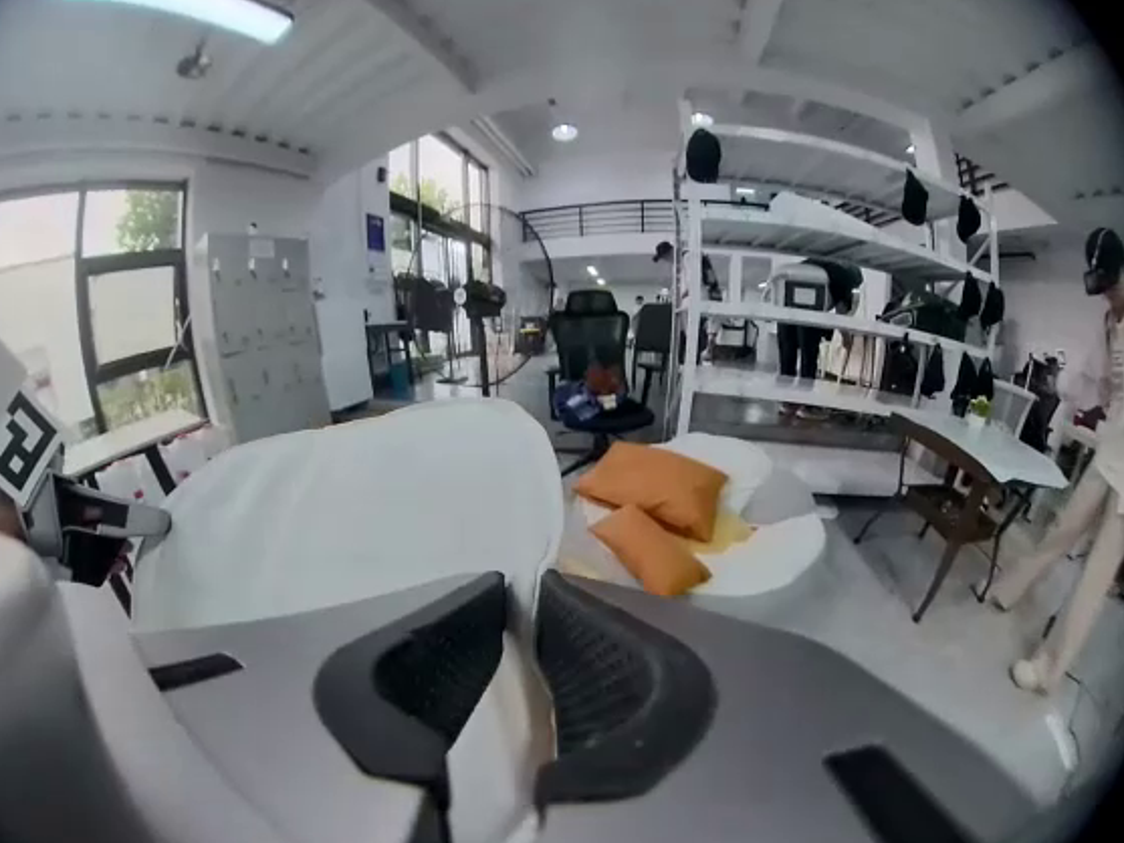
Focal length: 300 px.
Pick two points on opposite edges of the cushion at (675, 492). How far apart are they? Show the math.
Actual size ≈ 53.2 cm
Endpoints: (597, 462), (718, 509)
Size in pixels = √((718 - 597)² + (509 - 462)²) = 130 px
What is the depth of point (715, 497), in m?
1.084
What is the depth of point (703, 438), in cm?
136.2
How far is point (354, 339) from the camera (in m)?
2.901
